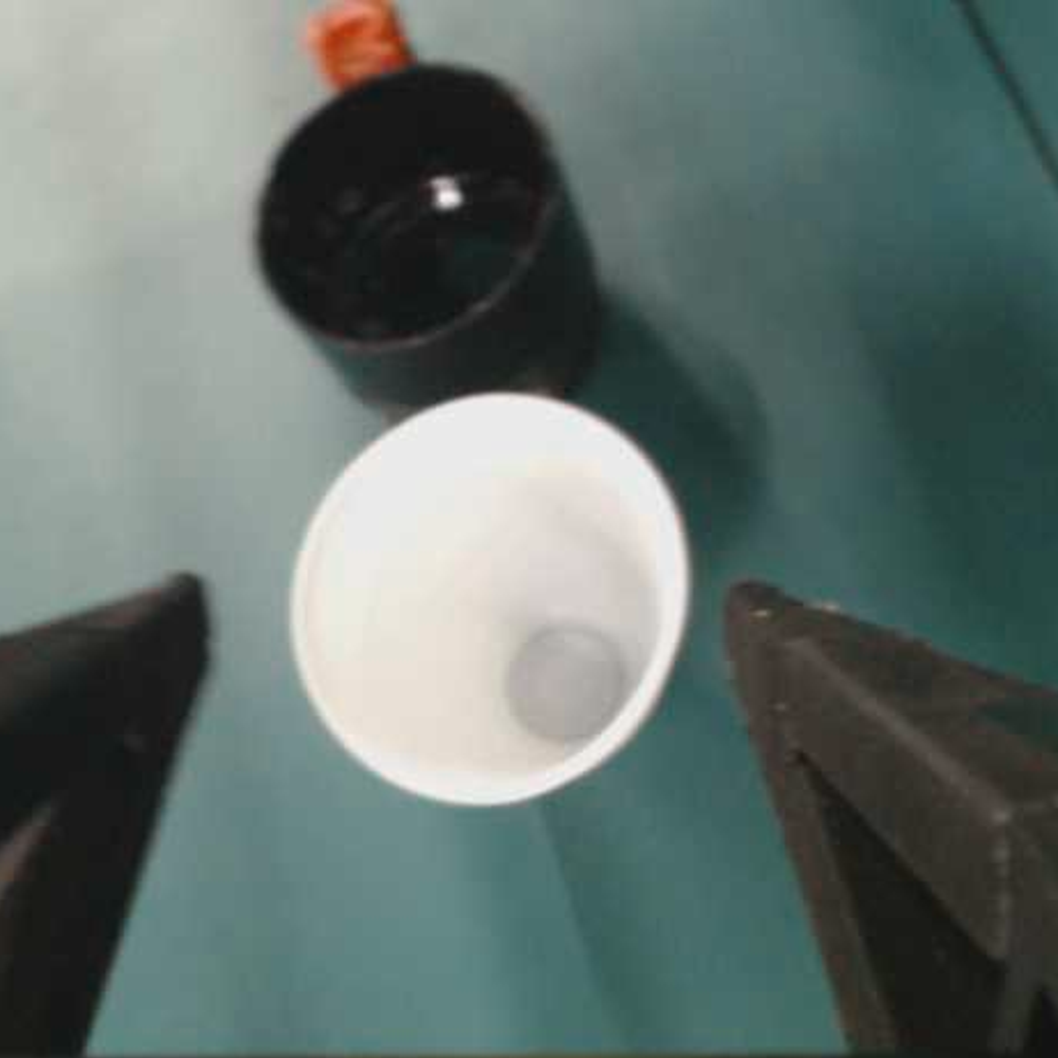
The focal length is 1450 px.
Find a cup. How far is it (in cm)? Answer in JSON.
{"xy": [494, 572], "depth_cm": 33.8}
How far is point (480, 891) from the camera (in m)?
0.332
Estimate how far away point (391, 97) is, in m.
0.334
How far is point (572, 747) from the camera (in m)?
0.333
